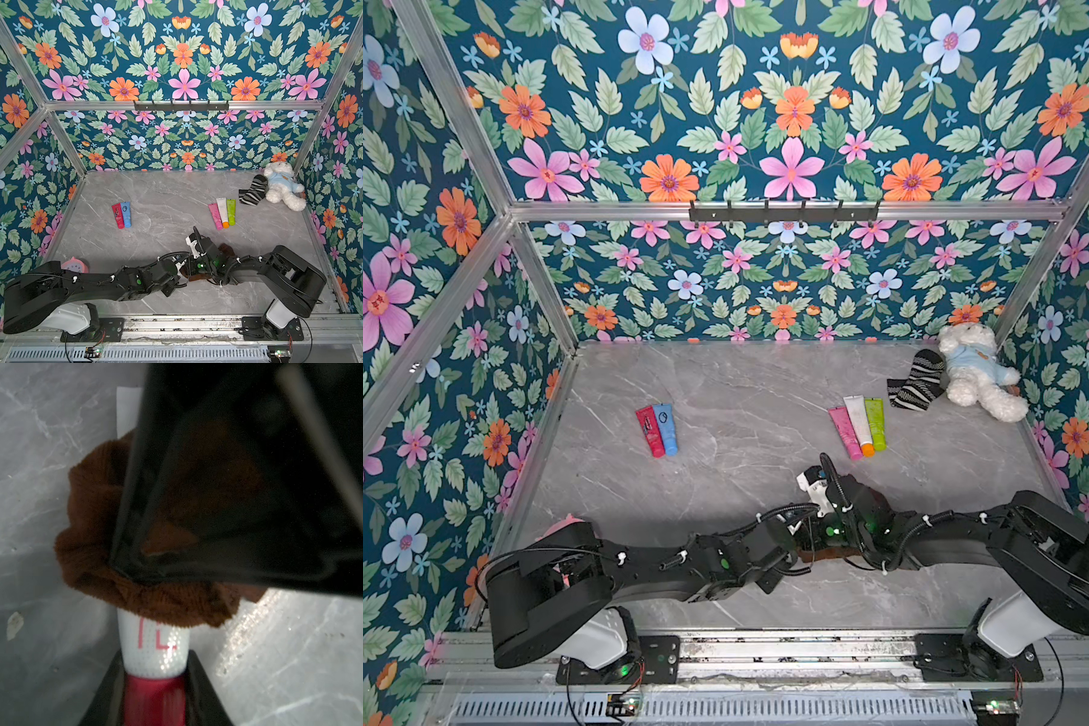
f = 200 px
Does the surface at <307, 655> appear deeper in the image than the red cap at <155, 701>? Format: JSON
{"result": true}

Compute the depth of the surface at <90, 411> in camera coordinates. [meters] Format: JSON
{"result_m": 0.122}

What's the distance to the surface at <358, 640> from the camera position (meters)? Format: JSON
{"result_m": 0.115}

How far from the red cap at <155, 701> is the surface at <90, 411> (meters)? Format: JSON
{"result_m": 0.149}

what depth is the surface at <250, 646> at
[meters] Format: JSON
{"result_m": 0.109}

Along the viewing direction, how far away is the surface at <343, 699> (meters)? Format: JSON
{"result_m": 0.110}

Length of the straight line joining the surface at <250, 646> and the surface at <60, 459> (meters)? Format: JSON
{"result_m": 0.145}

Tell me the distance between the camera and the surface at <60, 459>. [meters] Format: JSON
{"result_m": 0.114}

